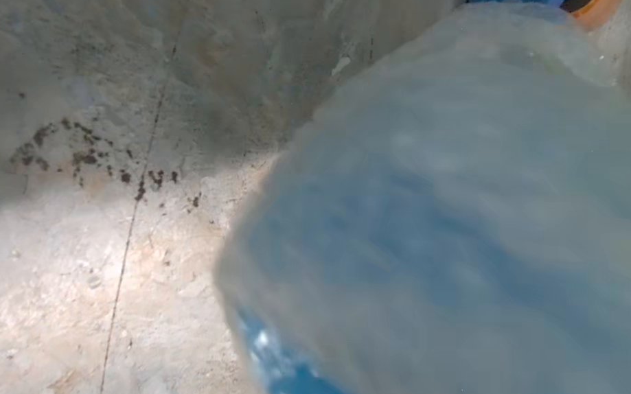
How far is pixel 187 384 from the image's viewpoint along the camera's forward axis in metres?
0.181

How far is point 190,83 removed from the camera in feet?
0.474

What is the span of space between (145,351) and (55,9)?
0.349 ft

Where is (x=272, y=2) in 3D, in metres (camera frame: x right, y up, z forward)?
(-0.015, 0.064, 0.155)

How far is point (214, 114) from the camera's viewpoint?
0.504 ft

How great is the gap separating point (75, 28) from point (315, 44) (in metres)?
0.085

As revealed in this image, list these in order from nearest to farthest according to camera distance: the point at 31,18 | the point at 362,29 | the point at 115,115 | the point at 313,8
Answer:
the point at 31,18 → the point at 115,115 → the point at 313,8 → the point at 362,29

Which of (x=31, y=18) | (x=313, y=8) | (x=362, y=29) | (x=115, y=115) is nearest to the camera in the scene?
(x=31, y=18)

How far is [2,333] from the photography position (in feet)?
0.428

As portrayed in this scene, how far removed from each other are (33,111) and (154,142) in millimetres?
34

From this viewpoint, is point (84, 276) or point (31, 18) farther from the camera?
point (84, 276)

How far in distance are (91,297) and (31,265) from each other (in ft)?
0.069

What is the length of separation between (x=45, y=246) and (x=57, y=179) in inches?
0.72

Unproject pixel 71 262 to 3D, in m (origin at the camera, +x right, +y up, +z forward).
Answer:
(-0.071, -0.017, 0.137)

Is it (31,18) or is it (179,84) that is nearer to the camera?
(31,18)

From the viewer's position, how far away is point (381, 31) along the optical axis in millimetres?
196

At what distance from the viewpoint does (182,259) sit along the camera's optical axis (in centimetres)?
16.2

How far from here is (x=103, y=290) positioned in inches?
5.77

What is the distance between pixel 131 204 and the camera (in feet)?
0.471

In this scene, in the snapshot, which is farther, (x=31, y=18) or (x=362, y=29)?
(x=362, y=29)

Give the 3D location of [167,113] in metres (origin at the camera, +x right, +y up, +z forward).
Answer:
(-0.046, 0.025, 0.142)

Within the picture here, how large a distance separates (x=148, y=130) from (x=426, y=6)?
14.2 centimetres

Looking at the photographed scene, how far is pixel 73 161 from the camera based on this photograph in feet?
0.422
